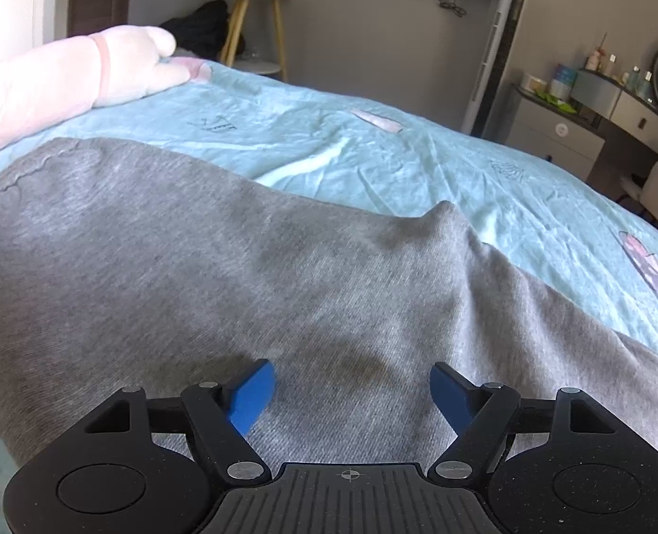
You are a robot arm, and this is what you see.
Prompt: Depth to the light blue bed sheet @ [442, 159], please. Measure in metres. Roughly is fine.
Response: Around 0.38 m.

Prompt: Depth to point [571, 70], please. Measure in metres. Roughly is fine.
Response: Around 1.13 m.

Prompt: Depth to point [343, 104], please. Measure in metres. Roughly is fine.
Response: Around 0.47 m.

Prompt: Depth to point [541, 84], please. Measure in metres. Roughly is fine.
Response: Around 1.22 m.

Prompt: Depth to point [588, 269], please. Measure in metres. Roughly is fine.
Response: Around 0.27 m.

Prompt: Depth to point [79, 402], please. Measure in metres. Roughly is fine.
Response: Around 0.12 m.

